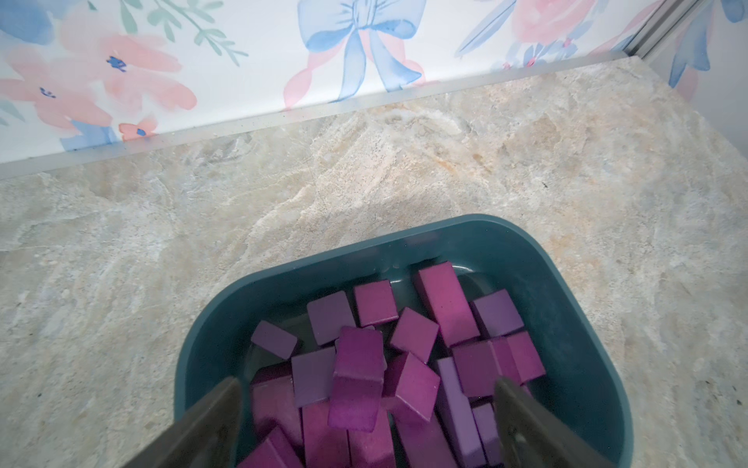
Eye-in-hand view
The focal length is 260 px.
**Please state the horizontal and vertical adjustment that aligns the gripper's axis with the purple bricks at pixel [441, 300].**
Right by 5.6 cm / down by 4.5 cm

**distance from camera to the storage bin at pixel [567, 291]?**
17.5 cm

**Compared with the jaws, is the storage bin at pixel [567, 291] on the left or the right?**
Right

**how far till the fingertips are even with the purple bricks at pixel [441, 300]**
9.9 cm

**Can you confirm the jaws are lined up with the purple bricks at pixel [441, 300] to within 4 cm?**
No

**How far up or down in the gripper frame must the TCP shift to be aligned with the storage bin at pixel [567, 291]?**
Down by 2.2 cm

